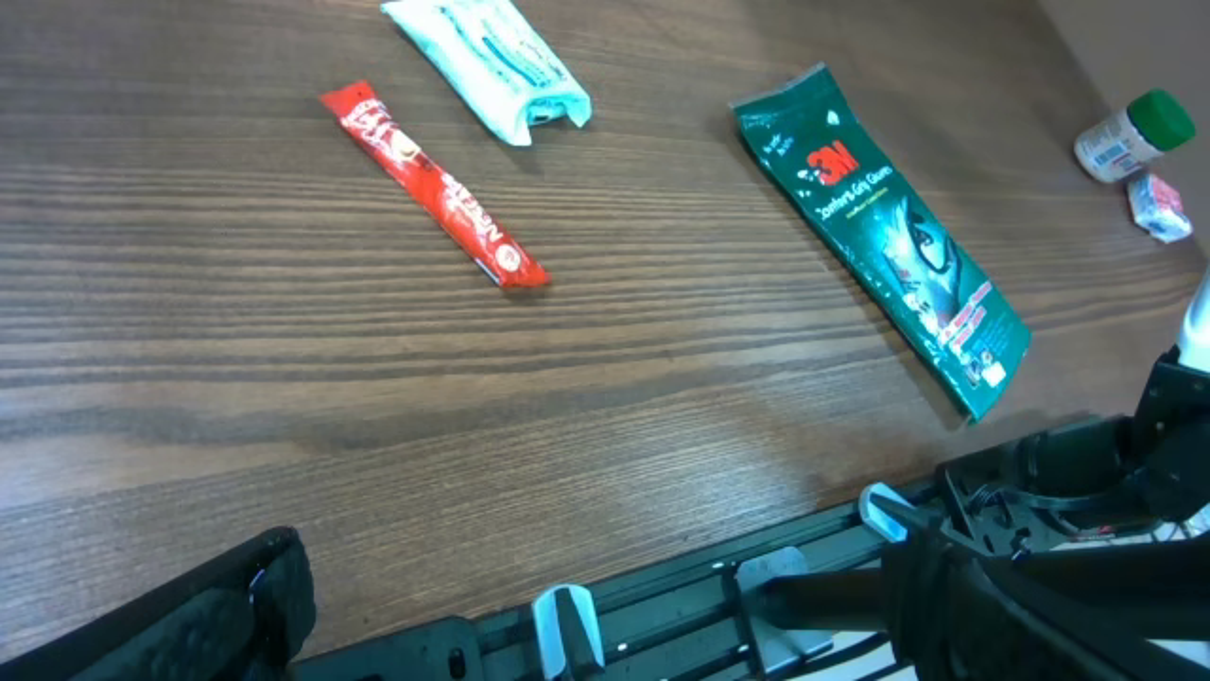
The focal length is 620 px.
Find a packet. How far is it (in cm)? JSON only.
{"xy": [942, 303], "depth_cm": 46.1}
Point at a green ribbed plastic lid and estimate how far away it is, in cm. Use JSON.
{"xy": [1158, 114], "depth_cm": 61.1}
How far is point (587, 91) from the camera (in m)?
0.425
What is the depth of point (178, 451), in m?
0.251
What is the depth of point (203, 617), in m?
0.071
